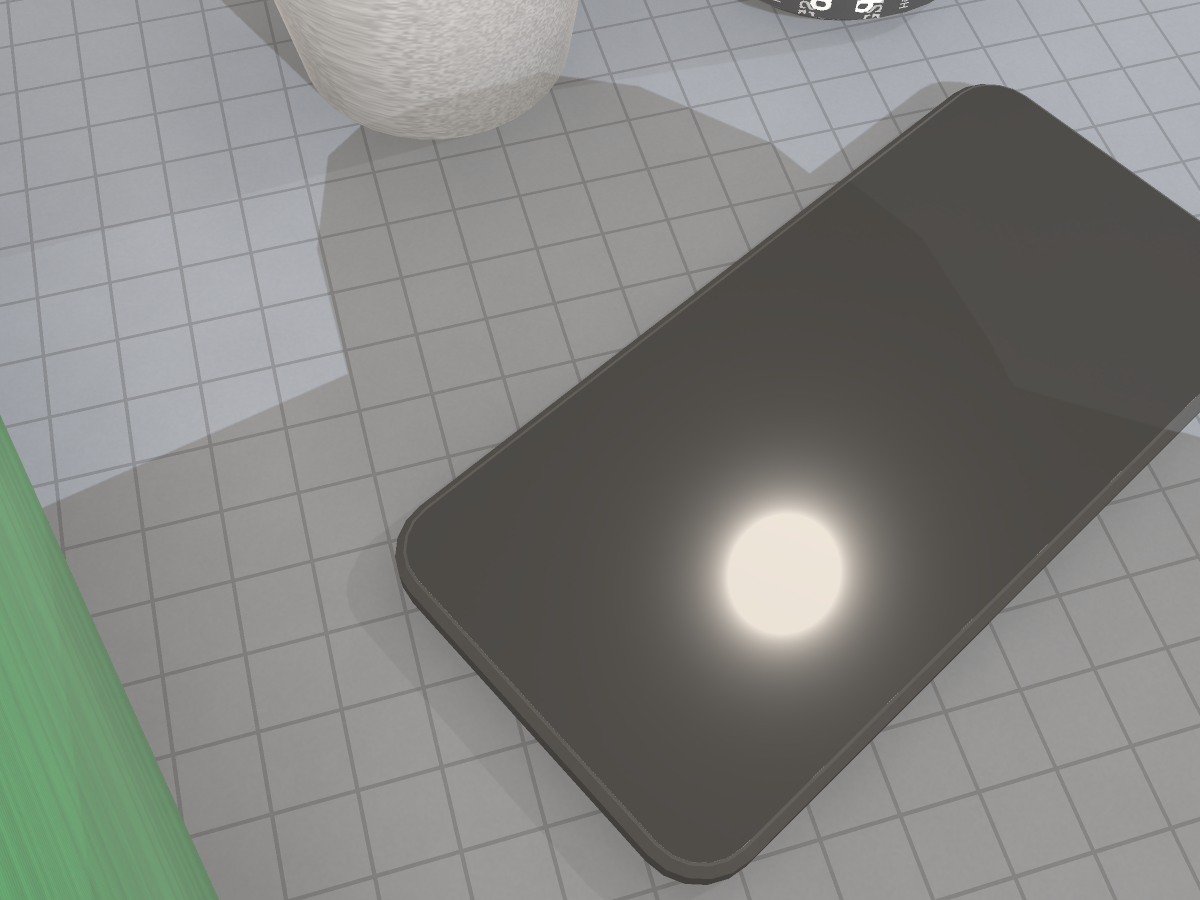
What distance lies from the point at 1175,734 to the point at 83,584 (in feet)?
0.585

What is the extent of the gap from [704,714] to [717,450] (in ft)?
0.150

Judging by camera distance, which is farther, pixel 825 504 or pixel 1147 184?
pixel 1147 184

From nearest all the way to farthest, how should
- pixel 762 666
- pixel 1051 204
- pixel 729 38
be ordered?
pixel 762 666 → pixel 1051 204 → pixel 729 38

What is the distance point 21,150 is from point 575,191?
0.110 meters

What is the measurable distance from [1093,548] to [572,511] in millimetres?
89

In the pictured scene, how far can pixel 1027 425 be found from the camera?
219 millimetres

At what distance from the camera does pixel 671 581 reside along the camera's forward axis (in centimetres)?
20.4

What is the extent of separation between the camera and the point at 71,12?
10.65 inches

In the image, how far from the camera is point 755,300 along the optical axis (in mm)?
230

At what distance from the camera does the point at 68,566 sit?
21.1 centimetres

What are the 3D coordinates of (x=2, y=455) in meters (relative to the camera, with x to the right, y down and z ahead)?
(-0.096, 0.001, 0.204)

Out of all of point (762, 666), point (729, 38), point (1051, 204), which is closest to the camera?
point (762, 666)

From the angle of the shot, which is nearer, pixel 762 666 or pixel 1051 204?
pixel 762 666

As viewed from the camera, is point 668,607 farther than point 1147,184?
No

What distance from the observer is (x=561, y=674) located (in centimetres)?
19.6

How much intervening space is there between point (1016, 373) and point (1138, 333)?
0.98 inches

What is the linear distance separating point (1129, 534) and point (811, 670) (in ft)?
0.213

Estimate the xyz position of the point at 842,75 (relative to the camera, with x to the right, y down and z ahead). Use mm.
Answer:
(51, -79, 267)

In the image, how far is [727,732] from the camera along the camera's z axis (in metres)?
0.193

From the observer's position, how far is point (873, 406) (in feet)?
0.722

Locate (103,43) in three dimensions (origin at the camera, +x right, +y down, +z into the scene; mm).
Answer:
(-104, -85, 267)

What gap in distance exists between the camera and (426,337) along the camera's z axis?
0.234 metres
